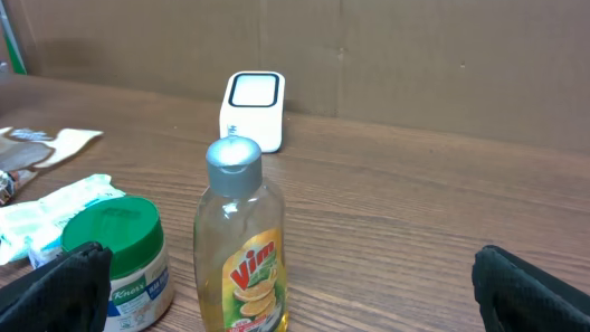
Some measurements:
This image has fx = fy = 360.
Query: With respect to the jar, is the bottle on the right or the left as seen in the photo?
Result: Right.
Query: In which vertical direction, as seen in the image, should the gripper move to get farther from the bottle?
Result: Up.
